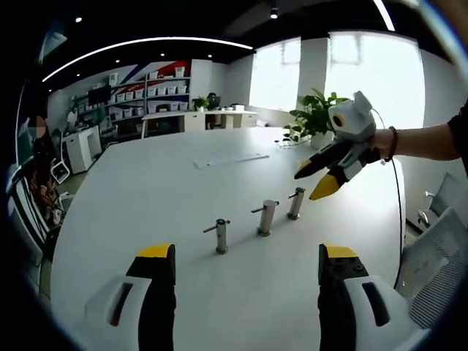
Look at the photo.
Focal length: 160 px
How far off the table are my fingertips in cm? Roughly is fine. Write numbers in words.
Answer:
Ten centimetres.
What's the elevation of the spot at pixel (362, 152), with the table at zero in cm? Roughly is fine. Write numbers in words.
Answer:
Seventeen centimetres.
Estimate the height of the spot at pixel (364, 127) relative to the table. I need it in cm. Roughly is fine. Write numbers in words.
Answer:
Twenty-one centimetres.
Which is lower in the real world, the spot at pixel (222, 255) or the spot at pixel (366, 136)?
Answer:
The spot at pixel (222, 255).
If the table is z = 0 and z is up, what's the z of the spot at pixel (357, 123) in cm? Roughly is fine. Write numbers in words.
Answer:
Twenty-one centimetres.
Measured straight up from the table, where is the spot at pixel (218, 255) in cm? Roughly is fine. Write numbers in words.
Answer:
Zero centimetres.
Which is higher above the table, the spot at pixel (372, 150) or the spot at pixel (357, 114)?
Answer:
The spot at pixel (357, 114).
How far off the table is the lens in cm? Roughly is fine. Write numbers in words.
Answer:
Twenty-one centimetres.
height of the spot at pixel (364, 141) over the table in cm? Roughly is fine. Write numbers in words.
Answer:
Nineteen centimetres.
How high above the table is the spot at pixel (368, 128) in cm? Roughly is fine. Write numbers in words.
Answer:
Twenty-one centimetres.
